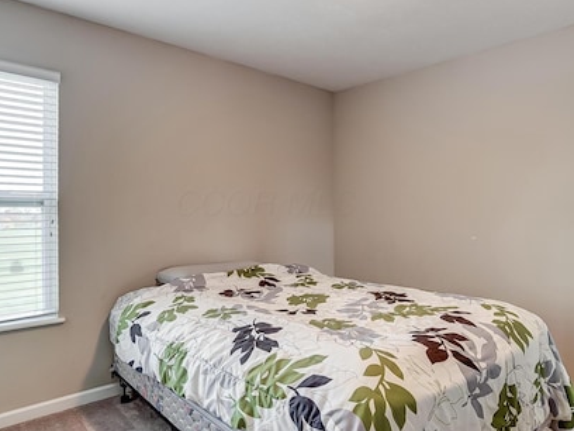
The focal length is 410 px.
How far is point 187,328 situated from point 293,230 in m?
2.02

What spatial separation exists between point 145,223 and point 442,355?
6.78 feet

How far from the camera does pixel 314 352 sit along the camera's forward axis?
1.51 metres

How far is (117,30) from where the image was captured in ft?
8.83

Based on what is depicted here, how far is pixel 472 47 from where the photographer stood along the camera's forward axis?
10.2 feet

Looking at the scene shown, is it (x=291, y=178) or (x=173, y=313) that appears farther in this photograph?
(x=291, y=178)

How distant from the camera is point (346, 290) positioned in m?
2.64

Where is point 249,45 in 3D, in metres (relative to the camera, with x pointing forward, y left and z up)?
(3.01, 0.28, 1.26)

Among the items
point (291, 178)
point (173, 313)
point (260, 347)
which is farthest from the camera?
point (291, 178)

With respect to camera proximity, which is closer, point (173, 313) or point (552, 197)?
point (173, 313)

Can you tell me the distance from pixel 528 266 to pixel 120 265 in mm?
2835

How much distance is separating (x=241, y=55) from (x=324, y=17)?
857 millimetres

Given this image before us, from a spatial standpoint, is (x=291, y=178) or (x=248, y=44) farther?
(x=291, y=178)

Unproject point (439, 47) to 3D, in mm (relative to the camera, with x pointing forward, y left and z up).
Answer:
(3097, -1128, 1256)

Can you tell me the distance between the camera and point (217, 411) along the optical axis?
161cm

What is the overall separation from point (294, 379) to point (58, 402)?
1854mm

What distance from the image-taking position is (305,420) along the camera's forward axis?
4.20 feet

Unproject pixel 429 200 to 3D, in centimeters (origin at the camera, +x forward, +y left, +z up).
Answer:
(353, -119, 13)

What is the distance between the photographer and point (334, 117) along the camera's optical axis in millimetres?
4250

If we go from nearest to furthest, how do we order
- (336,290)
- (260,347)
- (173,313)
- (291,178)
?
1. (260,347)
2. (173,313)
3. (336,290)
4. (291,178)

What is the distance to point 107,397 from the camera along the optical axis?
2.65 m

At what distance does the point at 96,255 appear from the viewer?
2606 millimetres

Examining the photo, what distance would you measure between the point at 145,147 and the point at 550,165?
2.79 m
